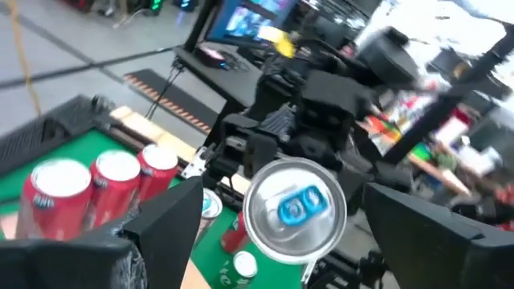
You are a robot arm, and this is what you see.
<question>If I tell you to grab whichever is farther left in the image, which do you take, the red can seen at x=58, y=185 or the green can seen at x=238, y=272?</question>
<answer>the red can</answer>
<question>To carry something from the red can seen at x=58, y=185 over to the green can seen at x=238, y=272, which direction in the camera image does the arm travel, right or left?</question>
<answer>right</answer>
